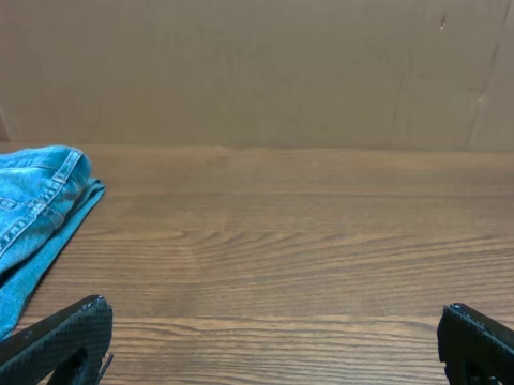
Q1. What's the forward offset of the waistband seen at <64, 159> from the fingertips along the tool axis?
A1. 0.291 metres

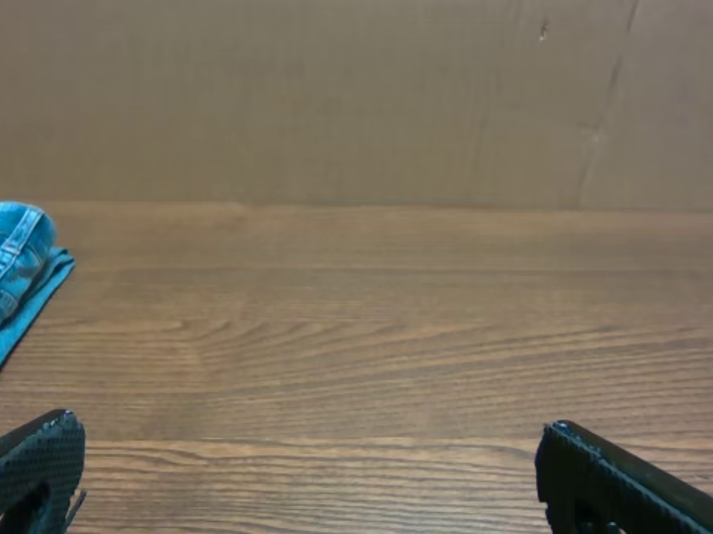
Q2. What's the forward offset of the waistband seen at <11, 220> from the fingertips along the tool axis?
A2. 0.291 metres

